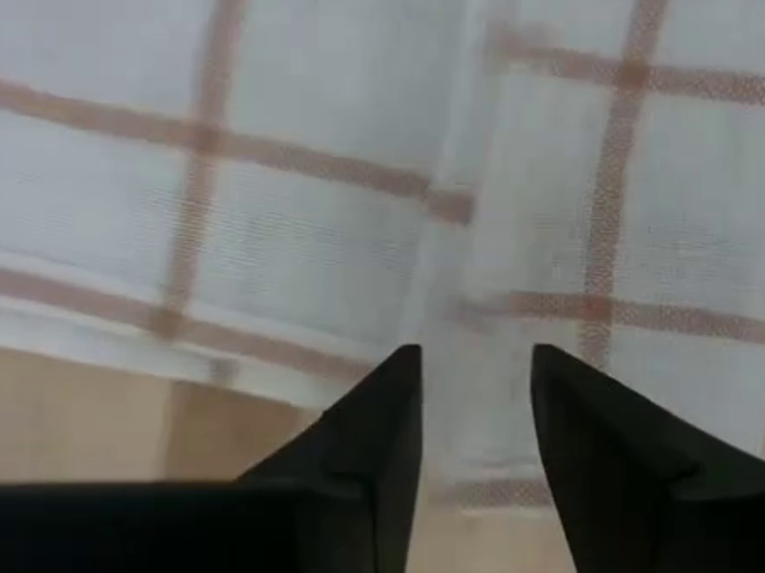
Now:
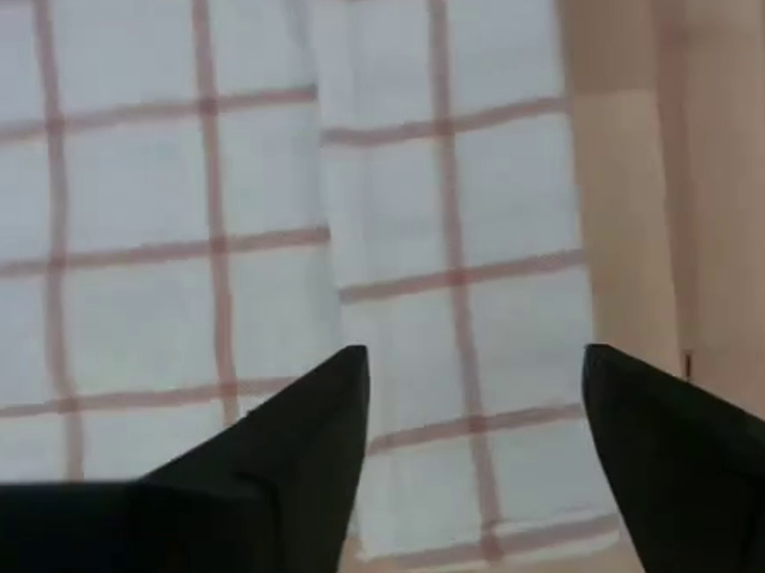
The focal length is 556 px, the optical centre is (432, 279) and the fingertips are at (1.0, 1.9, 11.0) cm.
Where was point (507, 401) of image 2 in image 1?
[650, 287]
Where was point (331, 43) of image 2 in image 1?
out of view
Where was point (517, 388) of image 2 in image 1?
[676, 273]
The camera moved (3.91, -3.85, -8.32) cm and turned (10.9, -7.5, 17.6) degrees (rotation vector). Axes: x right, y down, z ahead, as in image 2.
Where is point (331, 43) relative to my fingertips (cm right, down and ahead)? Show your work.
Match in image 1: out of view, so can't triangulate
Estimated depth ≈ 22.2 cm
Right of the camera = (x − centre x) × depth / focal length = (331 − 432) × 22.2 / 556 = -4.0 cm
Down from the camera = (y − centre y) × depth / focal length = (43 − 279) × 22.2 / 556 = -9.4 cm
Offset = (right, down, depth) − fingertips = (-4.0, -9.4, 22.2) − (1.0, 1.9, 11.0) = (-5.0, -11.3, 11.2) cm
Between the fingers? no
